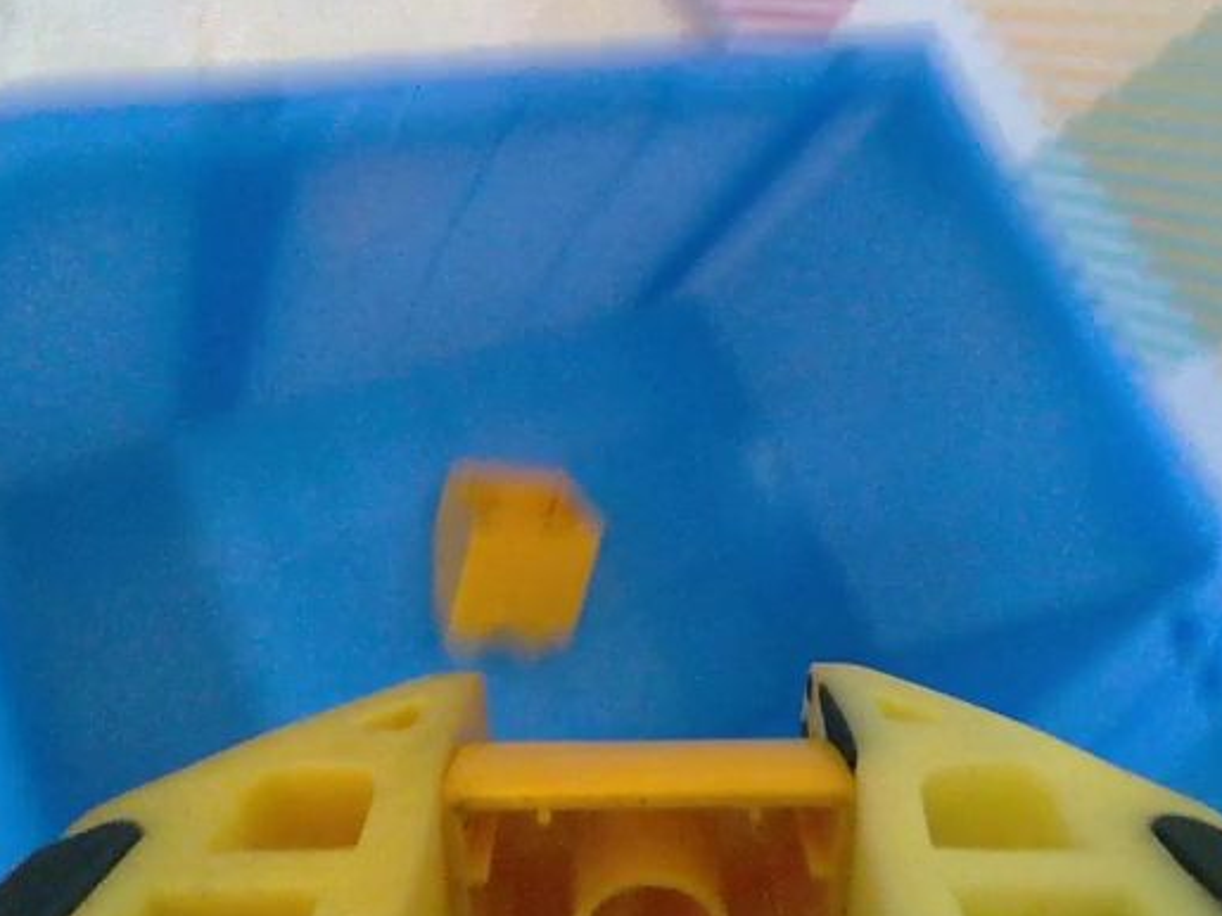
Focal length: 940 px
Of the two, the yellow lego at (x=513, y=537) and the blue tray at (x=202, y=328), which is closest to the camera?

The blue tray.

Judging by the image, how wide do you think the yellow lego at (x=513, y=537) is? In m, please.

0.040 m.

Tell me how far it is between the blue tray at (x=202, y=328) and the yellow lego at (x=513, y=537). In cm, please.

8.1 cm.

